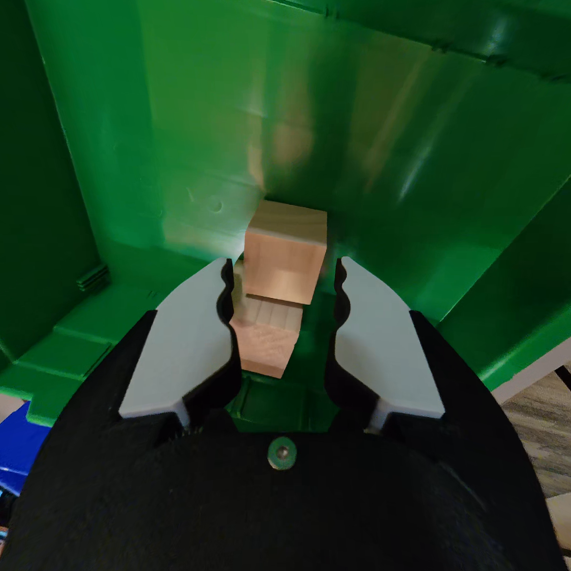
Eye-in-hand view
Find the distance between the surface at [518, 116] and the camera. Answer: 109 mm.
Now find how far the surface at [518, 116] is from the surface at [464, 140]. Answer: 21 mm.
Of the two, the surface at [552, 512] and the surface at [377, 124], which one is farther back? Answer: The surface at [552, 512].
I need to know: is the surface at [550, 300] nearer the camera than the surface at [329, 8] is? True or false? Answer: False.
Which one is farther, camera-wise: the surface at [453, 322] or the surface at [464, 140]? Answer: The surface at [453, 322].
